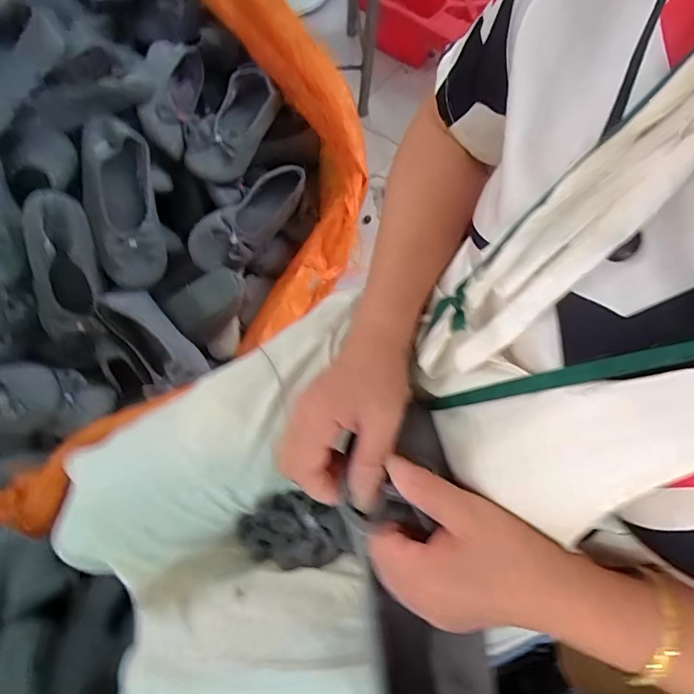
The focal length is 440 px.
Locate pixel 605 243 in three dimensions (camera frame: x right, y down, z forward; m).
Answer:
(0.107, -0.043, 0.180)

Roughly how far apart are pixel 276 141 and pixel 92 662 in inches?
32.95

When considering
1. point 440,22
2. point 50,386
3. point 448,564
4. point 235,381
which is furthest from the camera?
point 440,22

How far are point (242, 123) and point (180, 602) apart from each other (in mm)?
746

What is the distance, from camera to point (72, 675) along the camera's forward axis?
20.35 inches

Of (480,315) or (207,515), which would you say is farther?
(207,515)

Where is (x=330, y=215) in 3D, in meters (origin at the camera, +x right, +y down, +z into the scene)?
(-0.026, -0.206, 0.681)

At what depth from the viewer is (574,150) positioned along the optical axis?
0.657 ft

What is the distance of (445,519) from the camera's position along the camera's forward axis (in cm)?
25.7

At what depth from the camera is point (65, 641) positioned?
51.0cm

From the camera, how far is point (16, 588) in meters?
0.498

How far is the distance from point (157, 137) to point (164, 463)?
0.557 m

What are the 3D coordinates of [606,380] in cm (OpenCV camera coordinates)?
(11.3, 1.5, 18.9)

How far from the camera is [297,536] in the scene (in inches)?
15.74

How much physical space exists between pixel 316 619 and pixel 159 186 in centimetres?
64.1

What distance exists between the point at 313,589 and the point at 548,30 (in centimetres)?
39.4

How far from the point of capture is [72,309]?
2.098 ft

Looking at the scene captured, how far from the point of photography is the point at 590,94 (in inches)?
7.47

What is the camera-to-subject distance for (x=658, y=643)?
22.4 centimetres

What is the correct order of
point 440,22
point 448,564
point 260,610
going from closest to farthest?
point 448,564 → point 260,610 → point 440,22

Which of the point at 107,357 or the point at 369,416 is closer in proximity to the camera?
the point at 369,416

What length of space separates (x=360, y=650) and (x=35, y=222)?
61.9 centimetres

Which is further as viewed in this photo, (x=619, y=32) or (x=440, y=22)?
(x=440, y=22)
